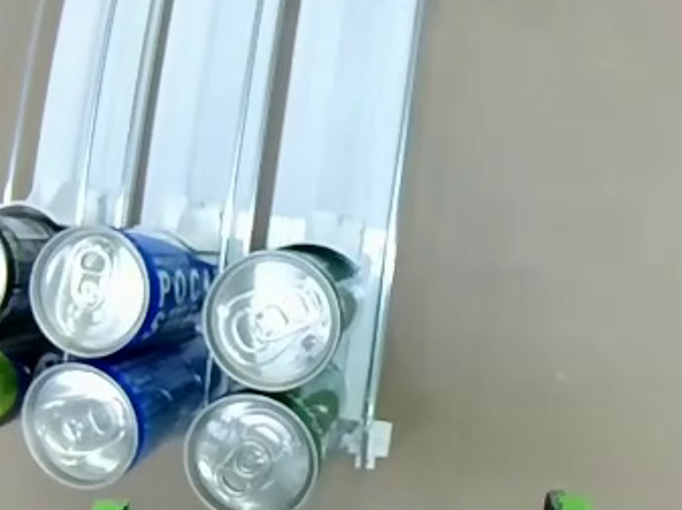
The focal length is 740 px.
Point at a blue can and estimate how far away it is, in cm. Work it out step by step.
Location: (98, 415)
Edges: (108, 359), (128, 470)
Span in the image = sqrt((128 - 108)^2 + (470 - 359)^2) = 113 px
Actual span ≈ 4.5 cm
Distance from the camera = focal length * actual span / span in the image = 740 * 4.5 / 113 = 29.5 cm
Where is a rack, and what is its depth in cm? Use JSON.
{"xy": [164, 132], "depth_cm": 40.5}
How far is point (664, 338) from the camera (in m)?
0.396
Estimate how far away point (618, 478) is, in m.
0.401
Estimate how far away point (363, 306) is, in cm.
40.1
